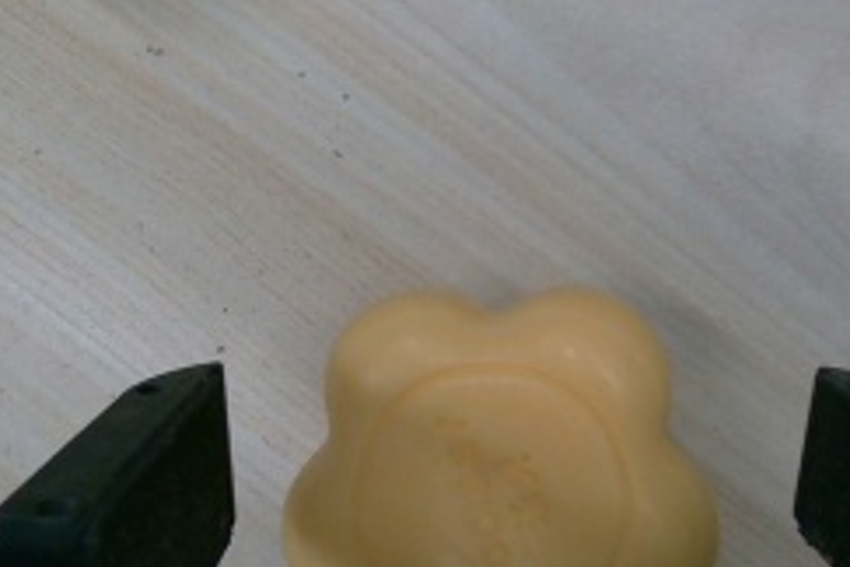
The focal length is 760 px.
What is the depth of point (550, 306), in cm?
10.8
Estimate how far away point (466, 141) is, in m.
0.138
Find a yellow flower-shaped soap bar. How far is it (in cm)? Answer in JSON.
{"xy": [501, 516], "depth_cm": 10.4}
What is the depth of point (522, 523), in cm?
10.4
